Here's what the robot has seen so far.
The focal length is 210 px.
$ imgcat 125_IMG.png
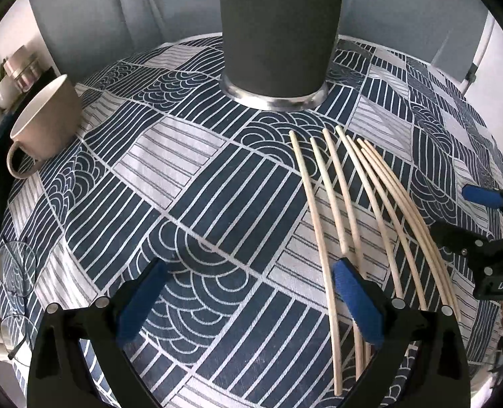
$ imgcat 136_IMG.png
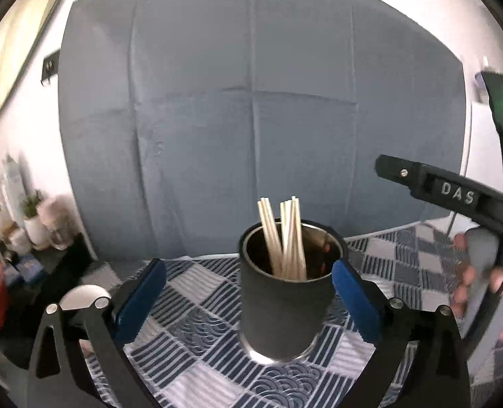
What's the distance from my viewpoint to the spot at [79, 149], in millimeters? 280 mm
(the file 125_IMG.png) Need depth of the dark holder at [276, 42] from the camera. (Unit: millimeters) 119 mm
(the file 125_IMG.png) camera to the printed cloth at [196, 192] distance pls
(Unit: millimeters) 136 mm
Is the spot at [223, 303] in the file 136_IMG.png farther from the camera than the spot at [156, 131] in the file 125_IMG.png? Yes
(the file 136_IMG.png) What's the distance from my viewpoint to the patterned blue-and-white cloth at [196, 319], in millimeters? 276 mm
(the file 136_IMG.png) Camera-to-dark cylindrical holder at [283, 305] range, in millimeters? 162 mm
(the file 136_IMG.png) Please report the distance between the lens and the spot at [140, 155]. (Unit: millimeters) 311 mm
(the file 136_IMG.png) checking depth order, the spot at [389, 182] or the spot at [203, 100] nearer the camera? The spot at [203, 100]
